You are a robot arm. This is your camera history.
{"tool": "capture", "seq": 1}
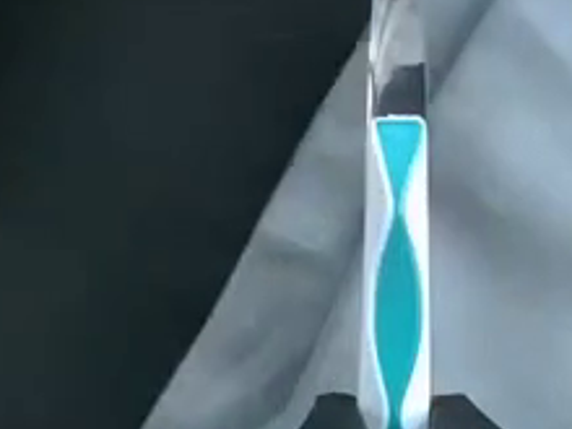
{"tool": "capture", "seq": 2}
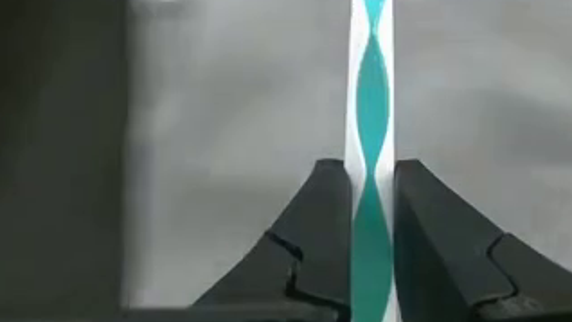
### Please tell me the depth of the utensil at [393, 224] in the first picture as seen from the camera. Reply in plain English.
Around 10.5 cm.

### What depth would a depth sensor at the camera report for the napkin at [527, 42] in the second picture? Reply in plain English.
The napkin at [527, 42] in the second picture sits about 13.4 cm away.

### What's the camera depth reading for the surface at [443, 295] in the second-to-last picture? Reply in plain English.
14.1 cm.

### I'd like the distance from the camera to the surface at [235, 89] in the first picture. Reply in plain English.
That's 14.5 cm.

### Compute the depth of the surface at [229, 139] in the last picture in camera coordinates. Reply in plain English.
It's 15.0 cm away.

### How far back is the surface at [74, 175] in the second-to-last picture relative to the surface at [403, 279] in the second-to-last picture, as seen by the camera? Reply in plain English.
Something like 4.5 cm.

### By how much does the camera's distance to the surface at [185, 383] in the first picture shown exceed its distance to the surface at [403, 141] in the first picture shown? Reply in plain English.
Looks like 3.8 cm.

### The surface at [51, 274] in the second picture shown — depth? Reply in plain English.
The camera is 17.5 cm from the surface at [51, 274] in the second picture shown.

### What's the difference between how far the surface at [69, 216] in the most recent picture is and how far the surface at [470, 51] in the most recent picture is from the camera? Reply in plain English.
About 3.6 cm.

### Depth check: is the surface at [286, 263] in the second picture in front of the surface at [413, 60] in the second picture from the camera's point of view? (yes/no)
yes

